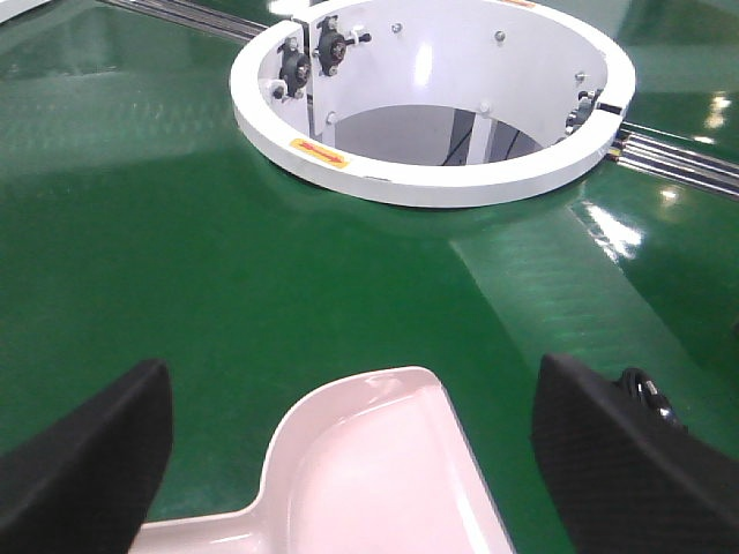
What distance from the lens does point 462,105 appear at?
3.888ft

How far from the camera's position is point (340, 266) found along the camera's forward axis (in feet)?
1.968

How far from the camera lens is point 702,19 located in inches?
43.80

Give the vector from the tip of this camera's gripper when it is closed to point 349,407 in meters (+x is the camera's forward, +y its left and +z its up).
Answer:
(0.339, 0.005, -0.097)

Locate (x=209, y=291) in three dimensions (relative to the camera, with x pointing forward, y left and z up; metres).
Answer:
(0.572, 0.146, -0.041)

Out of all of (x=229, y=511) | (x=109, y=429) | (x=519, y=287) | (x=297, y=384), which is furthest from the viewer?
(x=519, y=287)

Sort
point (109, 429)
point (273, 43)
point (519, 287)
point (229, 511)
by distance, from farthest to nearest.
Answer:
point (273, 43)
point (519, 287)
point (229, 511)
point (109, 429)

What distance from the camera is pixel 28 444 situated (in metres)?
0.080

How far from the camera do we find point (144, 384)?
10.0 cm

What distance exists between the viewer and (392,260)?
0.608 metres

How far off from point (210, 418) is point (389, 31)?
86.9 centimetres

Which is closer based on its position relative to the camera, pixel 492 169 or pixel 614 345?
pixel 614 345

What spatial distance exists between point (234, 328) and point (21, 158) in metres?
0.416

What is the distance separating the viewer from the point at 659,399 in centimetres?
45.7

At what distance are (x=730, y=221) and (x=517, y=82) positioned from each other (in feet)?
1.735

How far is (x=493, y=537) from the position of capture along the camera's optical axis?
0.400 meters

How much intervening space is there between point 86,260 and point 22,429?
19.7 cm

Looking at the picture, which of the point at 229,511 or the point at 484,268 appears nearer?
the point at 229,511

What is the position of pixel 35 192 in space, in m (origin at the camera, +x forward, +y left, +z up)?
(0.684, 0.381, 0.070)

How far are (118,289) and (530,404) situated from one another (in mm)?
405

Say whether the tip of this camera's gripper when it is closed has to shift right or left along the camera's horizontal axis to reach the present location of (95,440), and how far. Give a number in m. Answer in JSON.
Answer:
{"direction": "left", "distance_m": 0.040}

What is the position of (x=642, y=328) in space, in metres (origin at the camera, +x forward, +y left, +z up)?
(0.544, -0.273, -0.074)

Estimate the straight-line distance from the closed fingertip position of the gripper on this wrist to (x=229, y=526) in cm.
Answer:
27.3

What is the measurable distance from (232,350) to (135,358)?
8.5 cm

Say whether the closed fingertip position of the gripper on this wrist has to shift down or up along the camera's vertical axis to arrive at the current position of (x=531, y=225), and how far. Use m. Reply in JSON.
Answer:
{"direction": "up", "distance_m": 0.059}

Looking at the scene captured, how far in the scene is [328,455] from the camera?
444 millimetres
